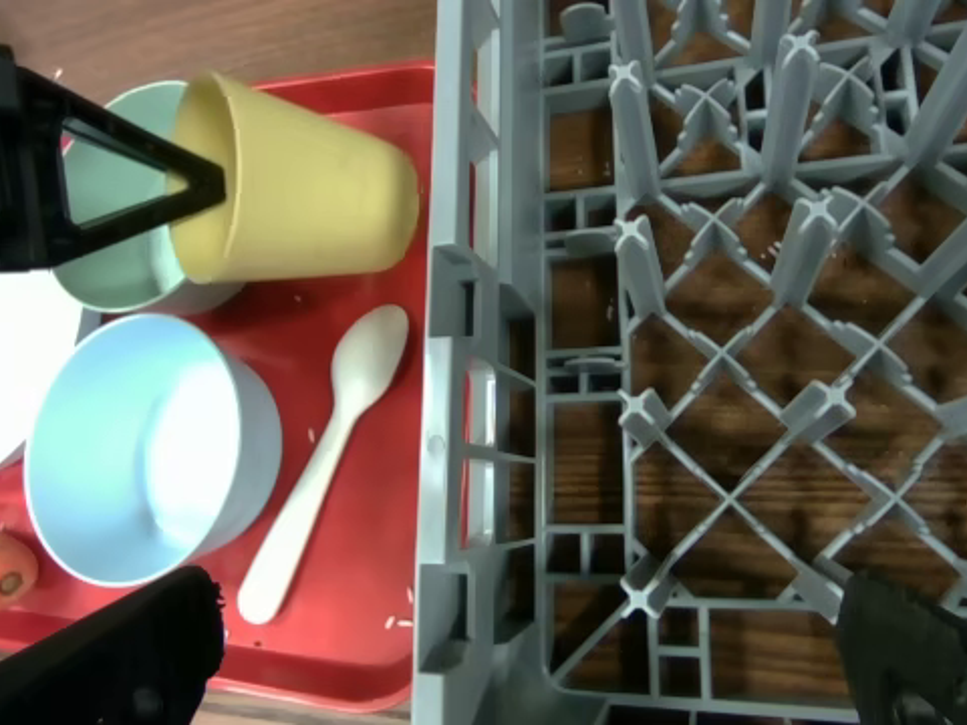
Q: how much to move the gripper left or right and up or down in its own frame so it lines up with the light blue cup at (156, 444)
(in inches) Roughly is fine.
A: Left by 8 in / down by 4 in.
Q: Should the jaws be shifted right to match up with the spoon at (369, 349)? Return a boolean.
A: False
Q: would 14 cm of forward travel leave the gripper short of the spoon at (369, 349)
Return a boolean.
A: True
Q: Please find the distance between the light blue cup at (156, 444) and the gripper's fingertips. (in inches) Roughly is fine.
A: Around 12 in.
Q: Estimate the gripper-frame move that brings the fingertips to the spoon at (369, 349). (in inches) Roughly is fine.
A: Left by 3 in / down by 2 in / forward by 8 in.
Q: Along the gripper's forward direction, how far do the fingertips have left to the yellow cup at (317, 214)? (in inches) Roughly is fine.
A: Around 7 in.
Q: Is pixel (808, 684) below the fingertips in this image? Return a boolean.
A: True.
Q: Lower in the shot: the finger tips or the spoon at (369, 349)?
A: The finger tips.
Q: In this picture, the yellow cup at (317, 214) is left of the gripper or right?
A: Left.
